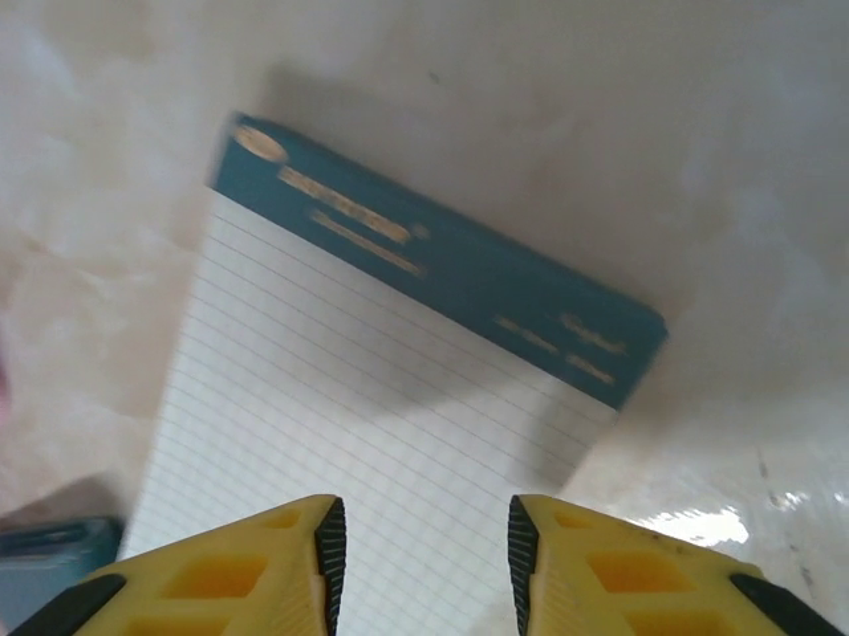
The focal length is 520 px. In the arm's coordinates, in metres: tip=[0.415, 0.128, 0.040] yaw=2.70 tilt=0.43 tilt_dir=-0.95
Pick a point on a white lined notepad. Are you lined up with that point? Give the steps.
White lined notepad: pixel (372, 398)
Spot straight below the gripper: (473, 450)
Offset right in the image ≈ -0.024 m
Offset up in the image ≈ 0.009 m
Image right, in the arm's axes = (cos(yaw), sin(yaw)) = (cos(2.70), sin(2.70)) = (-0.904, 0.427)
Image up, in the arm's axes = (-sin(yaw), cos(yaw)) = (-0.427, -0.904)
Move = offset right · image right + offset up · image up = -0.024 · (-0.904, 0.427) + 0.009 · (-0.427, -0.904) = (0.018, -0.018) m
New position = tip + move = (0.415, 0.128) + (0.018, -0.018) = (0.433, 0.110) m
Length of the move = √(0.018² + (-0.018)²) = 0.025 m
Lined up (within 0.02 m)? 0.025 ≥ 0.02, so no
